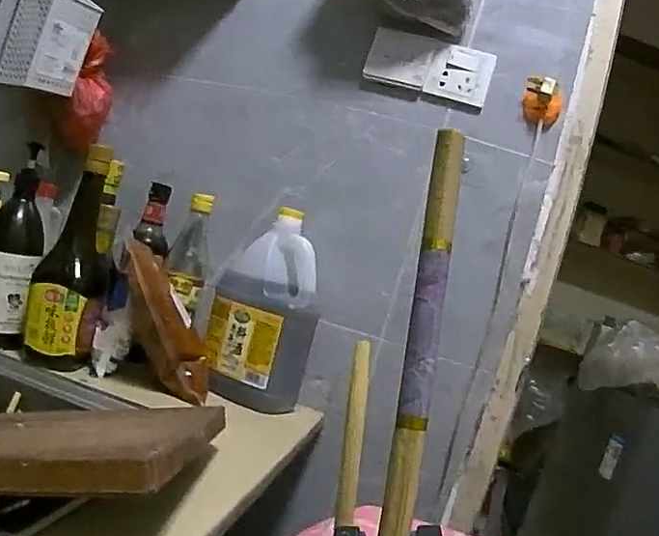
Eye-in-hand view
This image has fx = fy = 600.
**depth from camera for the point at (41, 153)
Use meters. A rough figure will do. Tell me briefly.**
The point at (41, 153) sits 0.72 m from the camera.

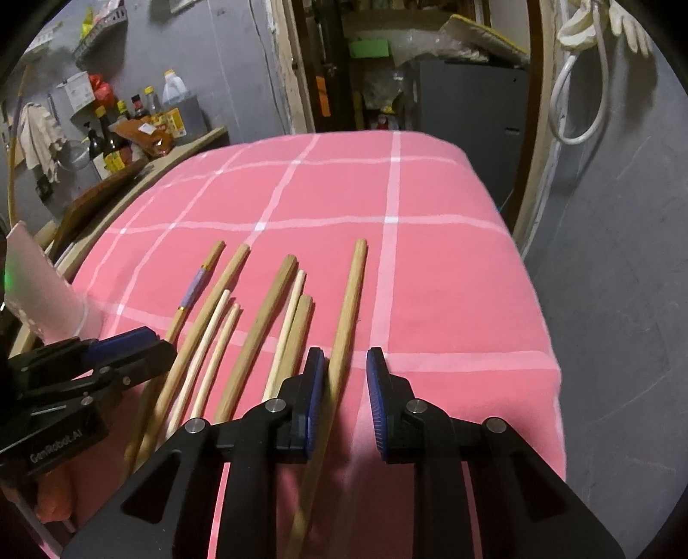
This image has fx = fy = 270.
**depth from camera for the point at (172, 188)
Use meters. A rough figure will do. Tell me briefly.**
The point at (172, 188) sits 0.29 m from the camera.

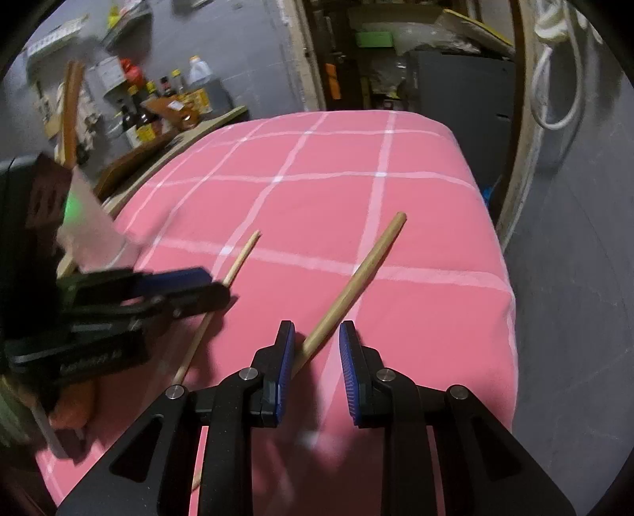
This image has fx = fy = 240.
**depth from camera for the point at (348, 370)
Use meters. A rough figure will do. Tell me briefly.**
The point at (348, 370) sits 0.09 m from the camera.

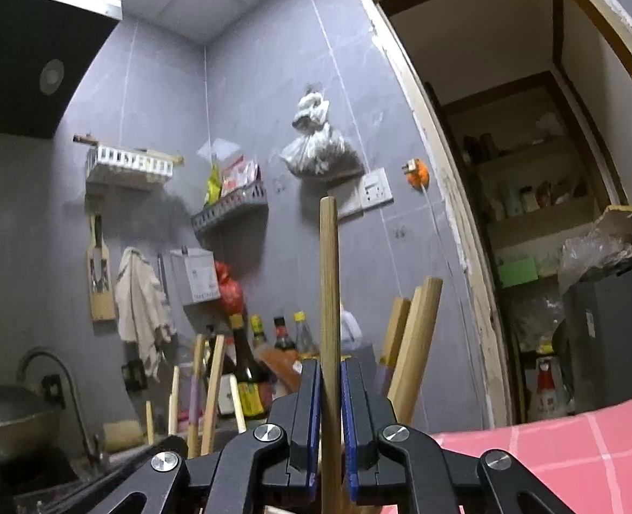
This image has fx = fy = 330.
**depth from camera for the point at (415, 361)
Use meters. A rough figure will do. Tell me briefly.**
The point at (415, 361) sits 0.11 m from the camera.

